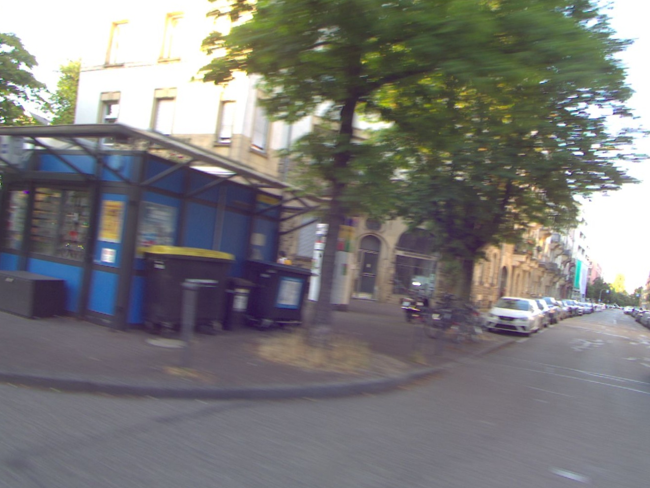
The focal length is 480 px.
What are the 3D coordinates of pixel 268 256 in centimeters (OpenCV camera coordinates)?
(-118, 26, 1041)

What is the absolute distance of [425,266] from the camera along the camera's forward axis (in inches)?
1038

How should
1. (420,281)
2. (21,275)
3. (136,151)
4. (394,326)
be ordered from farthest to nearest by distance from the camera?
(420,281)
(394,326)
(21,275)
(136,151)

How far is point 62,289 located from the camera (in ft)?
26.5

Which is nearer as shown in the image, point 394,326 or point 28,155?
point 28,155

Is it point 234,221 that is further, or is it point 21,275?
point 234,221

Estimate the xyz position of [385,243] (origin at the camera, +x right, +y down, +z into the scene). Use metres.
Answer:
(3.06, -0.02, 23.89)

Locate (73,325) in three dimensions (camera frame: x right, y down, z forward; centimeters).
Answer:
(-382, 121, 772)

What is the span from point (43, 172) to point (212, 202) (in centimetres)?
272

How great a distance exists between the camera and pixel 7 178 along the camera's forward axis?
29.9ft

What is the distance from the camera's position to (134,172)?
25.0ft

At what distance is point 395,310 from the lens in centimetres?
2060

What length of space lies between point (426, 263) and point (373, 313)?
955 centimetres

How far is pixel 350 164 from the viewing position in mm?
7825

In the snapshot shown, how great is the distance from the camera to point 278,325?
10.1 meters

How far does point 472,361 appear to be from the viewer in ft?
35.4

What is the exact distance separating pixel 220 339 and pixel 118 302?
5.21ft

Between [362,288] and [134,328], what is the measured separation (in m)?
16.7

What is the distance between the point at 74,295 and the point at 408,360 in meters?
5.65

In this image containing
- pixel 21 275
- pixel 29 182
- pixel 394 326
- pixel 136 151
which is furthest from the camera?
pixel 394 326

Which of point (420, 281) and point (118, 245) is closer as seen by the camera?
point (118, 245)

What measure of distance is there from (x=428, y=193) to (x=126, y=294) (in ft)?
23.7

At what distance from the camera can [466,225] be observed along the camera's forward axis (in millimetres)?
14537
